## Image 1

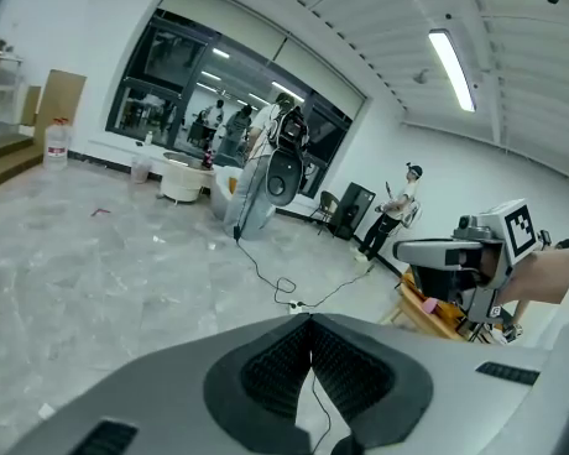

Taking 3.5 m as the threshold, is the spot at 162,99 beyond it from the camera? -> no
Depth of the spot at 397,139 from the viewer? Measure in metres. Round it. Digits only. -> 3.1
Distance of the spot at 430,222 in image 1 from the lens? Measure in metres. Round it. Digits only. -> 2.5
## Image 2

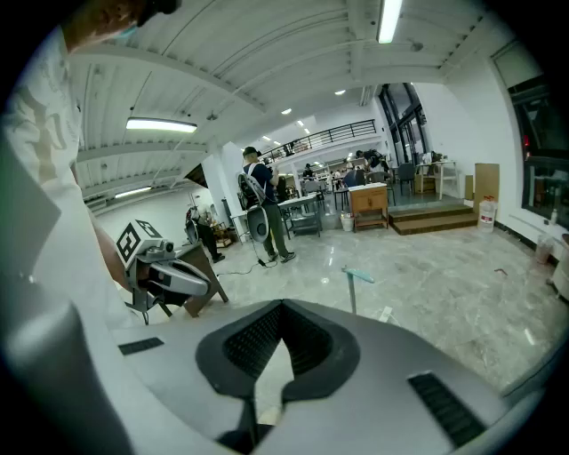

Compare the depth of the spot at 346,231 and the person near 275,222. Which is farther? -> spot at 346,231
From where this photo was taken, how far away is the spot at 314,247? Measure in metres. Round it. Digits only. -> 2.1
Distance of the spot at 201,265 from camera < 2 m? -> yes
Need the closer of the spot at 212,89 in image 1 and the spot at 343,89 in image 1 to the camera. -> spot at 212,89 in image 1
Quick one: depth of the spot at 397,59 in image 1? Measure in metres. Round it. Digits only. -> 1.7
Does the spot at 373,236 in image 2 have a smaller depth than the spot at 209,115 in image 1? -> yes
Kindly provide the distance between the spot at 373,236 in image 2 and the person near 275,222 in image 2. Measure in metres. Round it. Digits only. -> 1.6
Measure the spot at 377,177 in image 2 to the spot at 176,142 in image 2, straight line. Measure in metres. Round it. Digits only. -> 4.3
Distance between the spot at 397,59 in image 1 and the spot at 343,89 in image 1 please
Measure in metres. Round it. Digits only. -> 1.0
